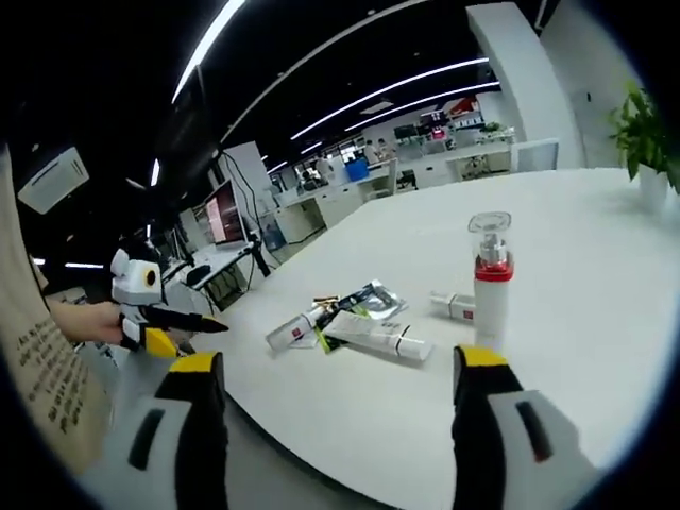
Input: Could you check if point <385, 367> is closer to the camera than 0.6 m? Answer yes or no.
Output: Yes.
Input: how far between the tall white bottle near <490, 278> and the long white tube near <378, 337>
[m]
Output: 0.174 m.
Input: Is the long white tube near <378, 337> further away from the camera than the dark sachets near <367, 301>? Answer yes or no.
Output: No.
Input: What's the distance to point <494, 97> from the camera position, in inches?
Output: 147.1 in.
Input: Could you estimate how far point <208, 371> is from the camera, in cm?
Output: 8.0 cm.
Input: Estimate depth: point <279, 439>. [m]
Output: 0.200 m.
